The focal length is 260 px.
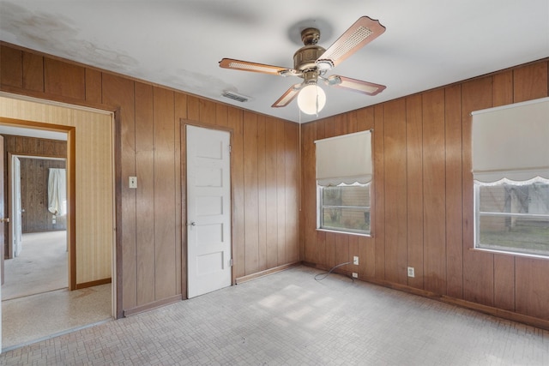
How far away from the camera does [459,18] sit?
1.86m

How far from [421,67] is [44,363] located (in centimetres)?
413

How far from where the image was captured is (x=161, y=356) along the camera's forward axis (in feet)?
6.92

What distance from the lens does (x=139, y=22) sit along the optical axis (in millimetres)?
1906

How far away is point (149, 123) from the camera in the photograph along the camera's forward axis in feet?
9.71

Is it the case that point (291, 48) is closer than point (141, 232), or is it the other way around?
point (291, 48)

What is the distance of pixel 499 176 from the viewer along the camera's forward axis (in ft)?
8.74

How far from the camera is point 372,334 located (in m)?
2.39

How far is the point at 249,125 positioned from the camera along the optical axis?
394 centimetres

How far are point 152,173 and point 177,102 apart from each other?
918mm

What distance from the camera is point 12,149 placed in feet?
17.8

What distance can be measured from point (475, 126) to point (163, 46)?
10.5ft

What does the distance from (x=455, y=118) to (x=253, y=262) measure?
3.19 m

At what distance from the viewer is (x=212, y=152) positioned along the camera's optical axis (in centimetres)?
350

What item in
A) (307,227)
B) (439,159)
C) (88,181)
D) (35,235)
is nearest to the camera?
(439,159)

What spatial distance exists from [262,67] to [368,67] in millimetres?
1278

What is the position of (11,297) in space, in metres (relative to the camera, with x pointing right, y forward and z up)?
(-3.21, 3.21, -1.40)

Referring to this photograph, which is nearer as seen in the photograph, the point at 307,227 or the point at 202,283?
the point at 202,283

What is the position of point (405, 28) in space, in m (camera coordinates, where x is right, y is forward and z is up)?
(0.98, 1.97, 1.16)

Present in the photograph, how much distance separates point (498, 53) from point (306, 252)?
3.57 metres

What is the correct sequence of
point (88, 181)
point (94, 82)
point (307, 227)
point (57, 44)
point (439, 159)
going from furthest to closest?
point (307, 227) > point (88, 181) > point (439, 159) > point (94, 82) > point (57, 44)

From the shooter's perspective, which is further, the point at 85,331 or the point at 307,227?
the point at 307,227

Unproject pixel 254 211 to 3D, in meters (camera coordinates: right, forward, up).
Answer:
(-0.31, 4.00, -0.43)
